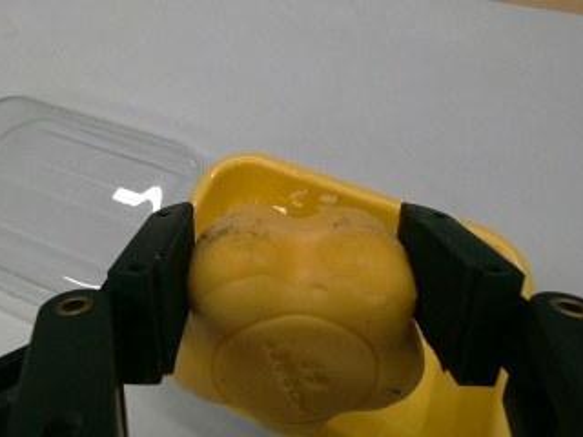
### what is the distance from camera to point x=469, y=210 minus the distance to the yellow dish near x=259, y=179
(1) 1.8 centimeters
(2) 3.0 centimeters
(2)

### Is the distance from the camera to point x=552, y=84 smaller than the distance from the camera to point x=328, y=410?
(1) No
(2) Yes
(1)

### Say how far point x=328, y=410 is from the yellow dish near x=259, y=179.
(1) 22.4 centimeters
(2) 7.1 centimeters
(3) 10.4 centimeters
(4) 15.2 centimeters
(3)

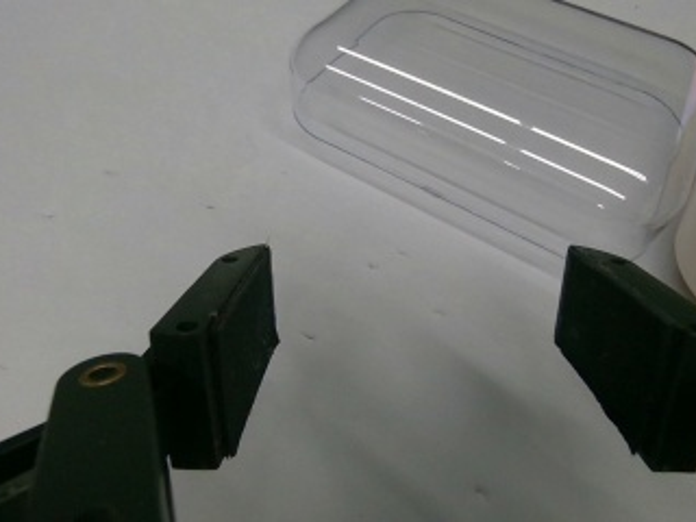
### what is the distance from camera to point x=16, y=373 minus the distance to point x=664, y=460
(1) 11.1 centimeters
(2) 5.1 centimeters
(2)

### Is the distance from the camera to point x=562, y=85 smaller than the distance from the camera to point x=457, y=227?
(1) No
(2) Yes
(1)

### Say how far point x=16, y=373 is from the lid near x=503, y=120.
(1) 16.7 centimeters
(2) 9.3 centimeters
(1)

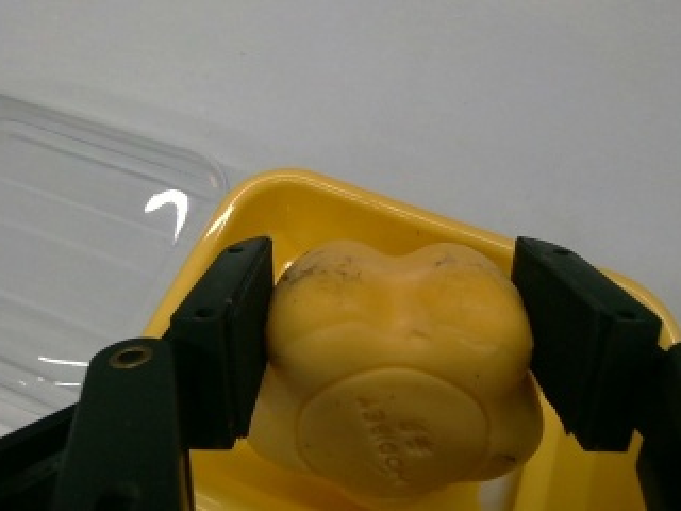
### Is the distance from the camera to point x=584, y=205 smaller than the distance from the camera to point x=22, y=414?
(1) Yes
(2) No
(2)

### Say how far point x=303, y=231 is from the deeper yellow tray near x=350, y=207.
2.1 centimeters

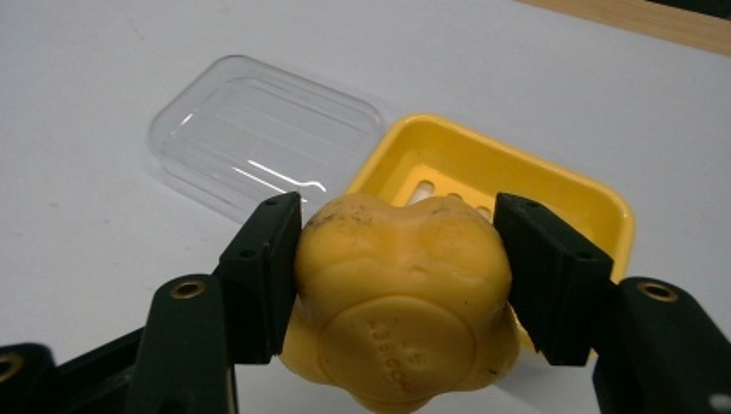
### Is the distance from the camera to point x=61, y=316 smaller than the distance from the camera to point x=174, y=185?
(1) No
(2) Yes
(2)

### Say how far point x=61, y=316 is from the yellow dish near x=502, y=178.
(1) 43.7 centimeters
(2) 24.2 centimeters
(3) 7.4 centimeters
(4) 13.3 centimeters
(2)

